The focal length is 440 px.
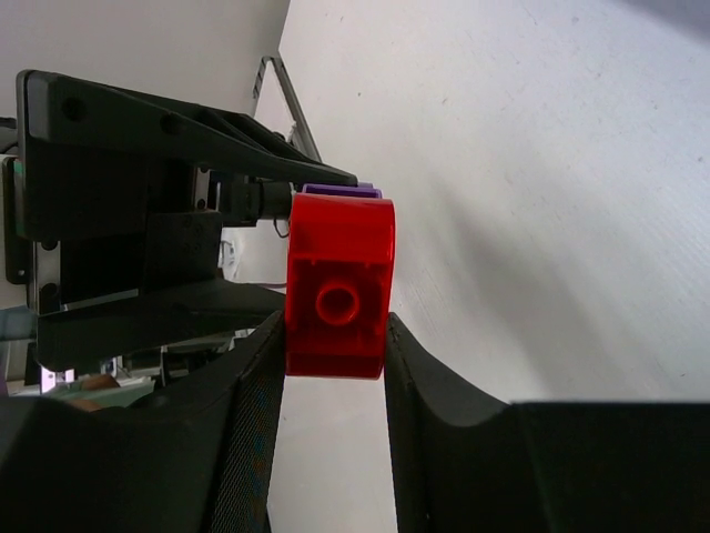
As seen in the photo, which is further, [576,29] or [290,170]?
[576,29]

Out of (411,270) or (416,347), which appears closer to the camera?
(416,347)

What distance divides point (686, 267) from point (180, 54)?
0.82 meters

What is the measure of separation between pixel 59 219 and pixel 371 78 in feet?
1.27

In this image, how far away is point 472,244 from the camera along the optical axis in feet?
1.13

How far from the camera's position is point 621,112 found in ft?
0.77

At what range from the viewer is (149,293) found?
20.8 centimetres

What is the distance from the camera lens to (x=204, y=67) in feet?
2.59

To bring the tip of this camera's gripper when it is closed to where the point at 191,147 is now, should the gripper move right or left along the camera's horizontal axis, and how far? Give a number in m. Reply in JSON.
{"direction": "left", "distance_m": 0.060}

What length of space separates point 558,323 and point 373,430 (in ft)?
0.91

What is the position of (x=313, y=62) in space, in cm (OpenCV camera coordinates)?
(-5.9, -29.7, 61.2)

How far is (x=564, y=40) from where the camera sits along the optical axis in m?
0.27

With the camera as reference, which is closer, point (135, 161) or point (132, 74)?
point (135, 161)

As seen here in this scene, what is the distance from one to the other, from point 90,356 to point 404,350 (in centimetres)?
13.9

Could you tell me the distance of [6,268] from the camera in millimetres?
166

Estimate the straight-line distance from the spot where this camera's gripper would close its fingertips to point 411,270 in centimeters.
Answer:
27.4

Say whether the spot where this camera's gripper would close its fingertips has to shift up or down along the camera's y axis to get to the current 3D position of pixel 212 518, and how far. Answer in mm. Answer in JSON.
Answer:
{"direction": "down", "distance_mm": 26}

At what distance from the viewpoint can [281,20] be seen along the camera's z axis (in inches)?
30.07

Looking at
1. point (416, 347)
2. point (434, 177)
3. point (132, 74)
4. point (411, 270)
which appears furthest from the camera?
point (132, 74)

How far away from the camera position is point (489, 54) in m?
0.32

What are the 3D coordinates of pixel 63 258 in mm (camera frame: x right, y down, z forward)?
(-120, -6, 176)

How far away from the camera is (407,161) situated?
16.42 inches

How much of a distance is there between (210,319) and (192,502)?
140mm

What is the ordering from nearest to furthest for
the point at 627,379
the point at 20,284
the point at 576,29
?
1. the point at 20,284
2. the point at 627,379
3. the point at 576,29

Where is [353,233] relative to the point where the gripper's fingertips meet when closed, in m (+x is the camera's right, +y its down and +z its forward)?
(0.006, -0.028, -0.018)

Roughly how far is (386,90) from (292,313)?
37.4cm

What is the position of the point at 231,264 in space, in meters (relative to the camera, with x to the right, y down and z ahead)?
(-0.313, -0.021, 1.098)
